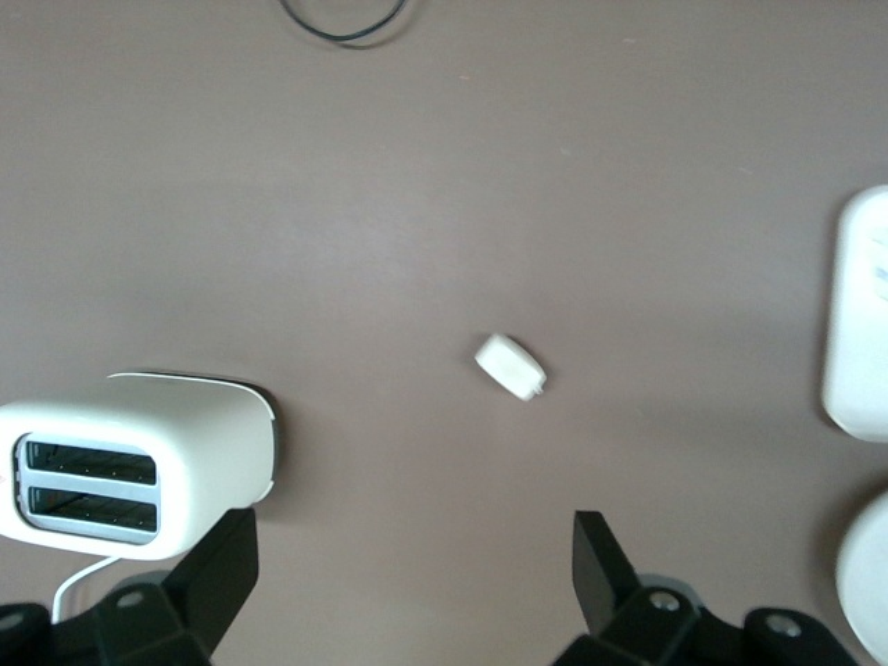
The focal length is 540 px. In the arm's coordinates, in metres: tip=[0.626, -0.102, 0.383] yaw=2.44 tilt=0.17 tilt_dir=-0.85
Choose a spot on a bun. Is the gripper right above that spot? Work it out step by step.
Bun: at (508, 365)
Where the gripper would land: (502, 379)
Error right in the picture ≈ 0.006 m
Error up in the picture ≈ 0.013 m
Picture right, in the arm's axes = (cos(yaw), sin(yaw)) = (cos(2.44), sin(2.44)) = (-0.764, 0.645)
Picture up, in the arm's axes = (-sin(yaw), cos(yaw)) = (-0.645, -0.764)
Move = error right × picture right + error up × picture up = 0.006 × (-0.764, 0.645) + 0.013 × (-0.645, -0.764) = (-0.013, -0.006) m
Target = tip + move = (0.626, -0.102) + (-0.013, -0.006) = (0.613, -0.108) m
Length of the move = √((-0.013)² + (-0.006)²) = 0.014 m
Lined up (within 0.02 m)? 0.014 < 0.02, so yes
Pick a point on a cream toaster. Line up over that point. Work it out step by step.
Cream toaster: at (139, 466)
Where the gripper would land: (502, 379)
Error right in the picture ≈ -0.313 m
Error up in the picture ≈ -0.064 m
Picture right, in the arm's axes = (cos(yaw), sin(yaw)) = (cos(2.44), sin(2.44)) = (-0.764, 0.645)
Picture up, in the arm's axes = (-sin(yaw), cos(yaw)) = (-0.645, -0.764)
Move = error right × picture right + error up × picture up = -0.313 × (-0.764, 0.645) + (-0.064) × (-0.645, -0.764) = (0.280, -0.153) m
Target = tip + move = (0.626, -0.102) + (0.280, -0.153) = (0.906, -0.255) m
Length of the move = √(0.280² + (-0.153)²) = 0.319 m
Lined up before moving (within 0.02 m)? 0.319 ≥ 0.02, so no
